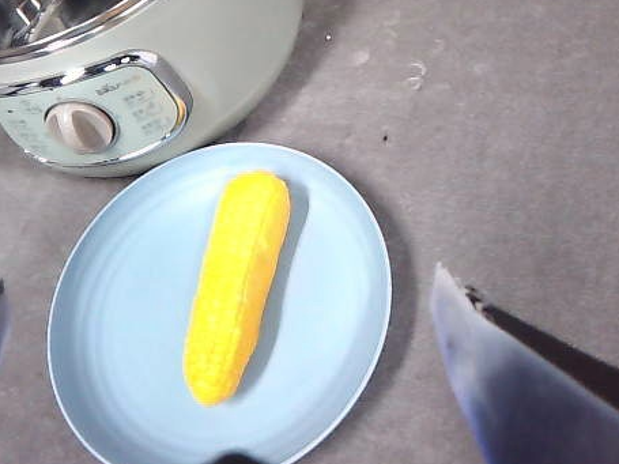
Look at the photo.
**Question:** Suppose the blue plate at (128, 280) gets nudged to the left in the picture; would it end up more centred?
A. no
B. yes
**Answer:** A. no

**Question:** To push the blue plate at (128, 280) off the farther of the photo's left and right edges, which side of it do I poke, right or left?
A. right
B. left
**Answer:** B. left

